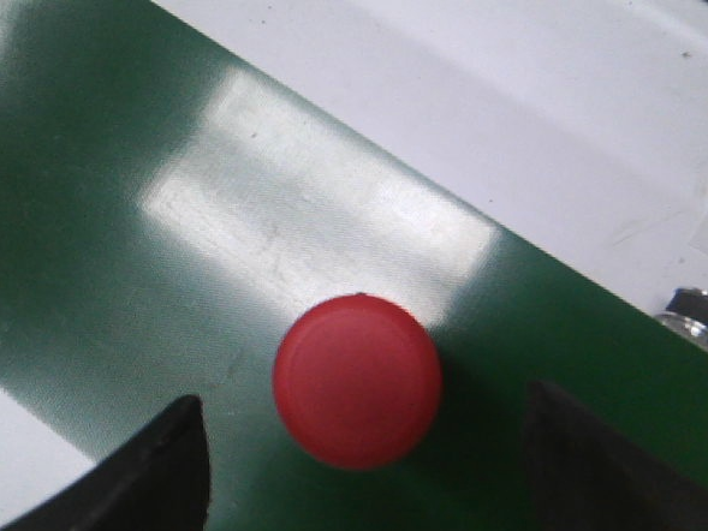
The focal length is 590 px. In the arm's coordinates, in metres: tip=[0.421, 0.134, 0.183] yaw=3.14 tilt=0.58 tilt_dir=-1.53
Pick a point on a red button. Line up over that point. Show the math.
Red button: at (356, 375)
Going straight down, the gripper lands at: (376, 432)
Offset right in the picture ≈ -0.004 m
Offset up in the picture ≈ 0.013 m
Picture right, in the arm's axes = (cos(yaw), sin(yaw)) = (cos(3.14), sin(3.14)) = (-1.000, 0.002)
Picture up, in the arm's axes = (-sin(yaw), cos(yaw)) = (-0.002, -1.000)
Move = offset right × picture right + offset up × picture up = -0.004 × (-1.000, 0.002) + 0.013 × (-0.002, -1.000) = (0.004, -0.013) m
Target = tip + move = (0.421, 0.134) + (0.004, -0.013) = (0.425, 0.121) m
Length of the move = √(0.004² + (-0.013)²) = 0.014 m
Lined up before moving (within 0.02 m)? 0.014 < 0.02, so yes
